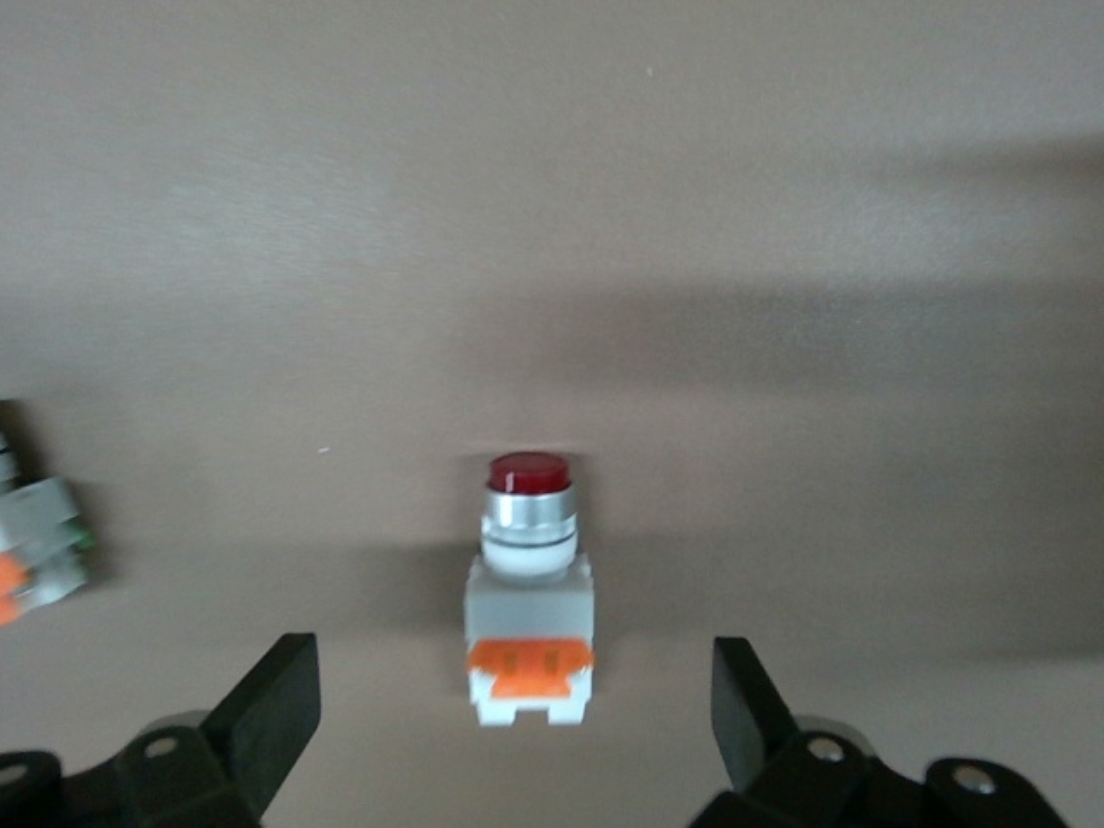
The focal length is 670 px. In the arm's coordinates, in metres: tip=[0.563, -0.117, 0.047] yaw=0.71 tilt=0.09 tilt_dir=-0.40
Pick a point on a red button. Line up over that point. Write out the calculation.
Red button: pixel (532, 589)
Where the gripper would land: (517, 619)
Offset right in the image ≈ 0.004 m
Offset up in the image ≈ 0.010 m
Image right, in the arm's axes = (cos(yaw), sin(yaw)) = (cos(0.71), sin(0.71)) = (0.758, 0.652)
Image up, in the arm's axes = (-sin(yaw), cos(yaw)) = (-0.652, 0.758)
Move = offset right × image right + offset up × image up = 0.004 × (0.758, 0.652) + 0.010 × (-0.652, 0.758) = (-0.003, 0.010) m
Target = tip + move = (0.563, -0.117) + (-0.003, 0.010) = (0.560, -0.107) m
Length of the move = √((-0.003)² + 0.010²) = 0.010 m
Lined up to begin with (within 0.02 m)? 0.010 < 0.02, so yes
